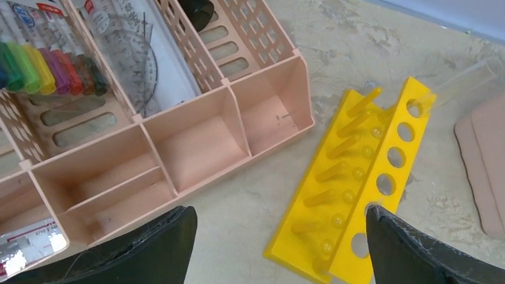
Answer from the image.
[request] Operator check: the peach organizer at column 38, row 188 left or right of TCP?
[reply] Left
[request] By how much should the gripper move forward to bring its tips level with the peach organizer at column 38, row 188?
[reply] Approximately 0.056 m
